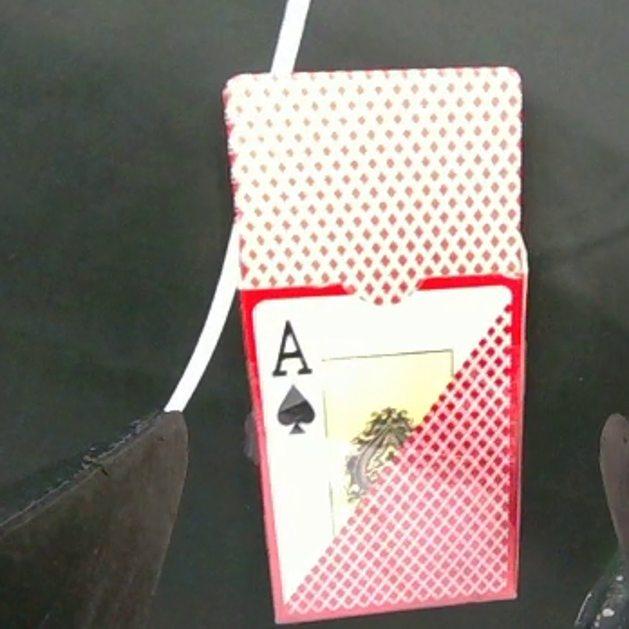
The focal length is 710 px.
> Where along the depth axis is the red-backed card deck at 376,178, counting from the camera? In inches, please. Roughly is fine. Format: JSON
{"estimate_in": 6}
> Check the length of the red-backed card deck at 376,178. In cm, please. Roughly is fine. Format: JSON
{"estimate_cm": 13}
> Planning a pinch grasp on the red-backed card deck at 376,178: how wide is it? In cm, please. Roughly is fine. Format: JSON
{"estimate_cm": 6}
